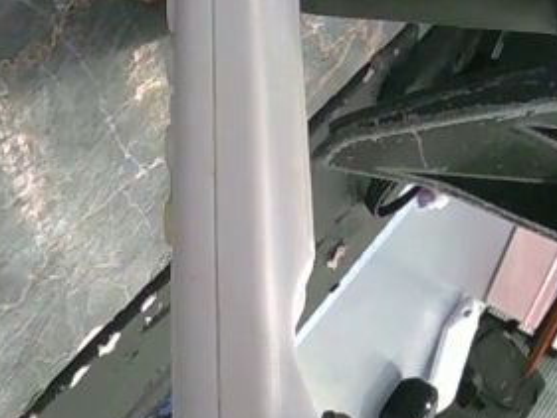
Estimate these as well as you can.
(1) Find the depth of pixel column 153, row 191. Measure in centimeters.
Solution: 21.8
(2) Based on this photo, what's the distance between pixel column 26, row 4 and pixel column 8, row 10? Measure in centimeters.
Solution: 0.4
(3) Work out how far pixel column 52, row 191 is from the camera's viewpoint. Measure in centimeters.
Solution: 18.1
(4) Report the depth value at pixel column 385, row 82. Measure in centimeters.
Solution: 32.4
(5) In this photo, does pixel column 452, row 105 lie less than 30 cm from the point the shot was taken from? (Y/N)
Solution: Y.
